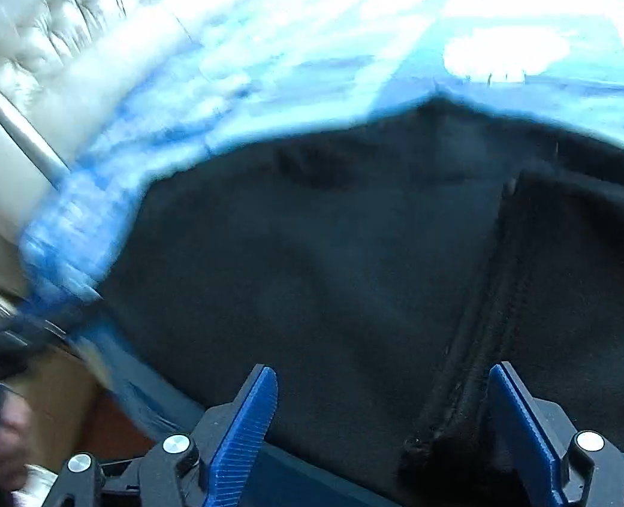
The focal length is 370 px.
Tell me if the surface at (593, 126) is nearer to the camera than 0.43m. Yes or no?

Yes

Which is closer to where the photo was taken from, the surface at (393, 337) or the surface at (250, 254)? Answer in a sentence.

Between the surface at (250, 254) and the surface at (393, 337), the nearer to the camera turns out to be the surface at (393, 337).

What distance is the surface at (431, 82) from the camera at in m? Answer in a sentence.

In this image, the depth of the surface at (431, 82) is roughly 0.287m.

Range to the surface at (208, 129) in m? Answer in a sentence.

From the viewpoint of this photo, the surface at (208, 129) is 0.462m away.

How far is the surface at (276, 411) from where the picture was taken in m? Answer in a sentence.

The surface at (276, 411) sits 0.162m from the camera.

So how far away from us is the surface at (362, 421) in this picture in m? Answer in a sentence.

Looking through the camera, the surface at (362, 421) is about 0.144m away.

